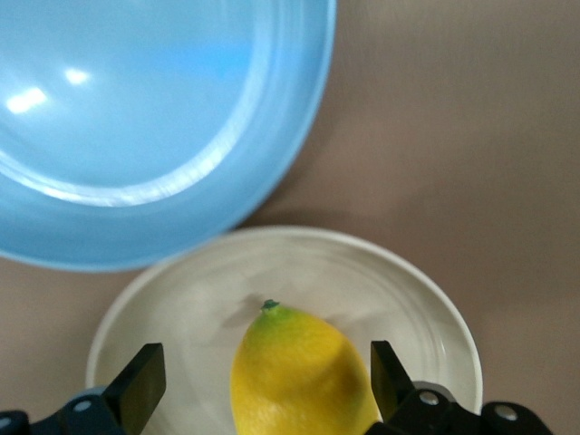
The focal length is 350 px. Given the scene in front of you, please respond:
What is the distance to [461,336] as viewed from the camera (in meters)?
0.179

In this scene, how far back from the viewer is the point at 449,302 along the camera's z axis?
17.5 cm

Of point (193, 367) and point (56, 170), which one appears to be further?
point (193, 367)

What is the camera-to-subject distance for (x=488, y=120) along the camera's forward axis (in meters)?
0.159

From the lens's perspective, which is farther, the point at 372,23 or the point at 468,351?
the point at 468,351

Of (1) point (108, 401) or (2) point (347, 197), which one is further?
(2) point (347, 197)

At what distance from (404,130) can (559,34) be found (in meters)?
0.073

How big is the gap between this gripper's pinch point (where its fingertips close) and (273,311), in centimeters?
1.9

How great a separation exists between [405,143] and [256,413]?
137 mm

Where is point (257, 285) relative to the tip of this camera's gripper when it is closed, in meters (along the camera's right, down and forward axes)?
(-0.007, -0.024, 0.021)

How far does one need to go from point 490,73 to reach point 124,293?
199mm

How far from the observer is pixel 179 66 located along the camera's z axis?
148 mm

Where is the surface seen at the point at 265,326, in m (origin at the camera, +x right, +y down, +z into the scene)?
(-0.013, 0.052, 0.169)

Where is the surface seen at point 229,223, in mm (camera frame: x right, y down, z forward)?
(-27, 2, 149)

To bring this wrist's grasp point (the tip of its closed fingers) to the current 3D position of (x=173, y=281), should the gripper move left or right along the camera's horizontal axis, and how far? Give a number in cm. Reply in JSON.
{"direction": "left", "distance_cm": 5.0}

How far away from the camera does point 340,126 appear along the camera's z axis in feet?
0.523

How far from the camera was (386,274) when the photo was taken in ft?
0.584

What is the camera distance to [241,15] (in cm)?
14.1

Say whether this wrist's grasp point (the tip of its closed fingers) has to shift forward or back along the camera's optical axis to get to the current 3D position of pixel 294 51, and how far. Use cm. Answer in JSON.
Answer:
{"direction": "back", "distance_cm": 2.3}

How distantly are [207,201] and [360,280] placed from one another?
8.6cm

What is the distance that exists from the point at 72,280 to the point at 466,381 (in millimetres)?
219

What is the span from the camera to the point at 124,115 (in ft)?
0.509

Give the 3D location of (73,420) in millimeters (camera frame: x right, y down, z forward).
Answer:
(-61, 56, 96)

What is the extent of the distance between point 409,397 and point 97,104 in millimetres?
167

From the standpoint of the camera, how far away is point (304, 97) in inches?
5.60

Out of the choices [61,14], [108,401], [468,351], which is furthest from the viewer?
[468,351]

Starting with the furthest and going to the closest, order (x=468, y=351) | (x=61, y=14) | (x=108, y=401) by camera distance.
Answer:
1. (x=468, y=351)
2. (x=61, y=14)
3. (x=108, y=401)
